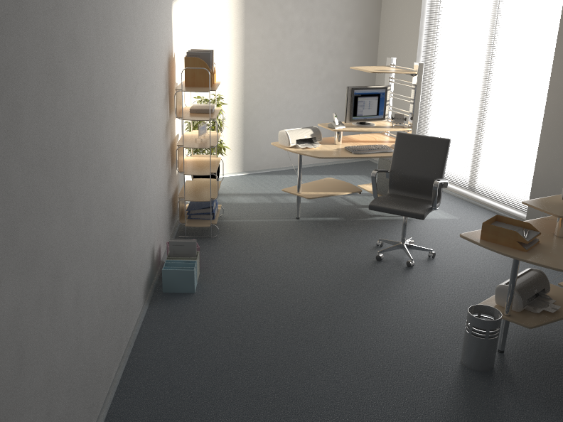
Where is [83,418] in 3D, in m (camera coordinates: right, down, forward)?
(-0.98, 1.03, 3.13)

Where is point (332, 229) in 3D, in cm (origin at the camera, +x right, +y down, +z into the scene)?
(50, 19, 624)

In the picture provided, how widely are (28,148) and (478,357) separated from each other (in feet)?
9.60

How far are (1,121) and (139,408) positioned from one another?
6.58ft

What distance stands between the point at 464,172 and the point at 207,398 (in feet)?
15.6

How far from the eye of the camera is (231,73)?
24.6ft

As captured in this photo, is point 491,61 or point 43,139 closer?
point 43,139

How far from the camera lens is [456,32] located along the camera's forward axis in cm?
716

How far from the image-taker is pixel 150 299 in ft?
15.5

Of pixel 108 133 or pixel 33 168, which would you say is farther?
pixel 108 133

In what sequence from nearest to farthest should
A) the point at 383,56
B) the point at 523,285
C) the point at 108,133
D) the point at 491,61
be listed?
the point at 108,133 → the point at 523,285 → the point at 491,61 → the point at 383,56

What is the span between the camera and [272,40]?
762cm

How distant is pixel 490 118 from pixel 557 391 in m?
3.78

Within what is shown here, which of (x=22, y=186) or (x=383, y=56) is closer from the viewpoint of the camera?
(x=22, y=186)

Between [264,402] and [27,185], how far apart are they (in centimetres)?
194

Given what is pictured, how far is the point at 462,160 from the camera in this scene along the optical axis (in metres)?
7.34

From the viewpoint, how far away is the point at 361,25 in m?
8.14

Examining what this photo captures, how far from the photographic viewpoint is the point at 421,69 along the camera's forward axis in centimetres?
645

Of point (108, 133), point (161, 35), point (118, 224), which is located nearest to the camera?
point (108, 133)

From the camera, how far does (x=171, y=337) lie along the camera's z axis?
4.25 metres

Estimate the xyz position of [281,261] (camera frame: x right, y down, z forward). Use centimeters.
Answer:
(0, 44, 547)

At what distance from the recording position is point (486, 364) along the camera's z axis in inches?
155

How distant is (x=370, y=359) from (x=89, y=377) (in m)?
1.76
